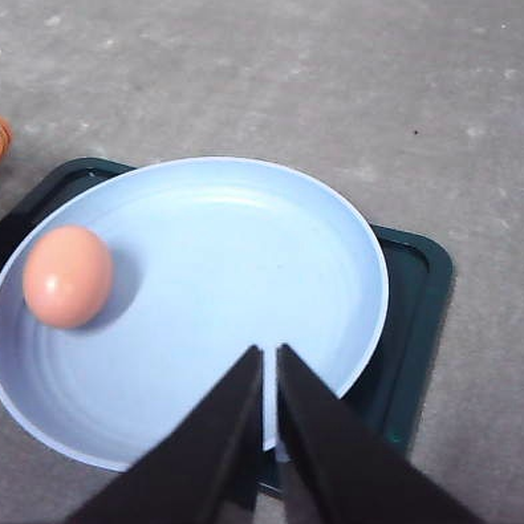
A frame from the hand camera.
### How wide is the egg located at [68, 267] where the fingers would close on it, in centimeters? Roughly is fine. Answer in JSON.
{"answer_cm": 4}

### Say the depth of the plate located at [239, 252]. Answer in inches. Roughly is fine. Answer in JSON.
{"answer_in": 14}

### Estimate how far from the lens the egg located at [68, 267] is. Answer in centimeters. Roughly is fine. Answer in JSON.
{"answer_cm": 29}

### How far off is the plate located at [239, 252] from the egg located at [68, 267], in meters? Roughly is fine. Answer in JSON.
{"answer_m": 0.10}

